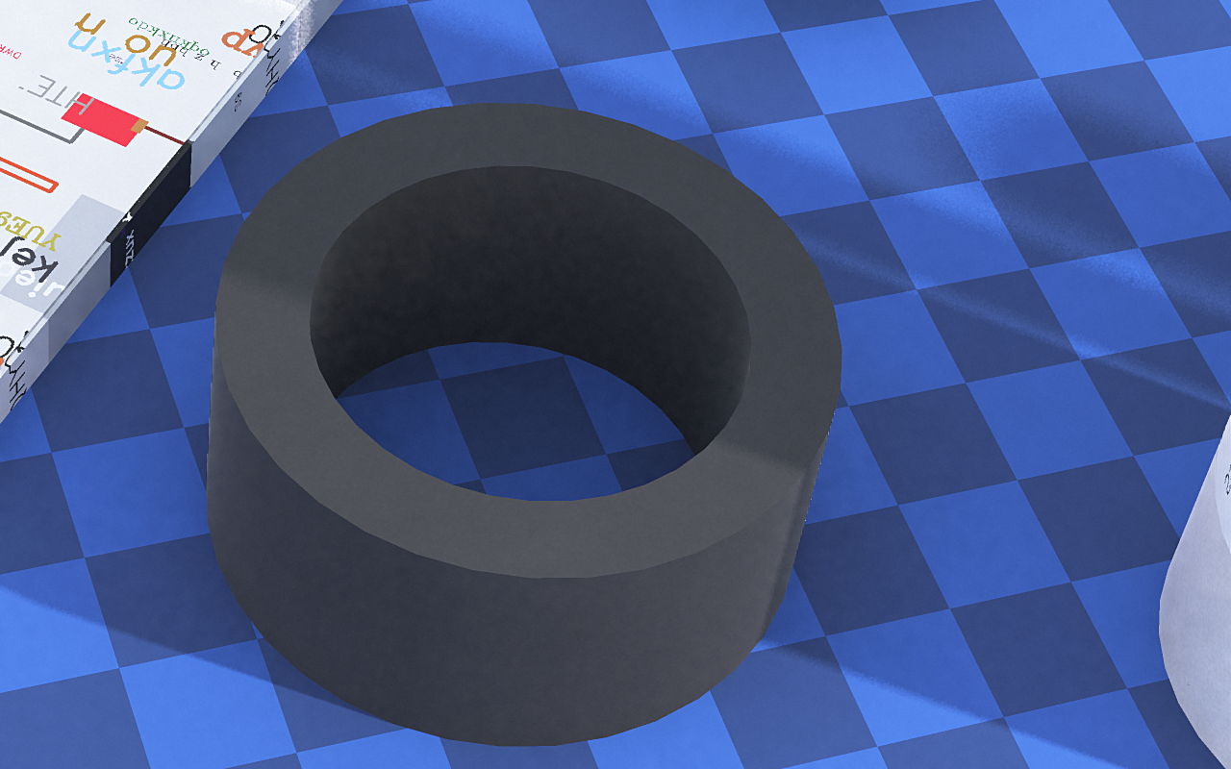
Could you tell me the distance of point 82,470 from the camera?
2.008 feet

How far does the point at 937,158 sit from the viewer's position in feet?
2.27

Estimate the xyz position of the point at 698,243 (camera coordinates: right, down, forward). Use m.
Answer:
(0.015, -0.025, 0.603)

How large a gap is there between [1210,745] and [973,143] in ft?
0.49

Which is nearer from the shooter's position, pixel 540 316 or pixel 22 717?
pixel 22 717

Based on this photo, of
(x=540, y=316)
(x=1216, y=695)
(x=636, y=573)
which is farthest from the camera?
(x=540, y=316)

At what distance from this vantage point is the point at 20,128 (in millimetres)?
646

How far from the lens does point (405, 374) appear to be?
25.04 inches

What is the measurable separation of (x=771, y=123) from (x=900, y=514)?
0.331 ft

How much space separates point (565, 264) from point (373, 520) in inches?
3.59

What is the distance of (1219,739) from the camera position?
23.58 inches

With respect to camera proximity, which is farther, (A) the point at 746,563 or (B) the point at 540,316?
(B) the point at 540,316

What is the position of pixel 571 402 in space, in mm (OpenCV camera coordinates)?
(-8, 3, 637)

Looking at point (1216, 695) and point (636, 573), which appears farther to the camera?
point (1216, 695)

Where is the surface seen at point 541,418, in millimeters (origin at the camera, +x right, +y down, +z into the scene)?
(-14, 6, 633)

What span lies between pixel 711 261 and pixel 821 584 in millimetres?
63

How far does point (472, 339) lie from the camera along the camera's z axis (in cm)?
64.3

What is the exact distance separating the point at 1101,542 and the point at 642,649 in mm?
105

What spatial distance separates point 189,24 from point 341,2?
0.04 m

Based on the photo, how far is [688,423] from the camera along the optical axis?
0.63 m

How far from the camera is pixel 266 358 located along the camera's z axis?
571mm

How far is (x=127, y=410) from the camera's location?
62.2cm

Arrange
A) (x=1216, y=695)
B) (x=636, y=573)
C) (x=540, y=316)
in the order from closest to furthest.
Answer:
(x=636, y=573) < (x=1216, y=695) < (x=540, y=316)
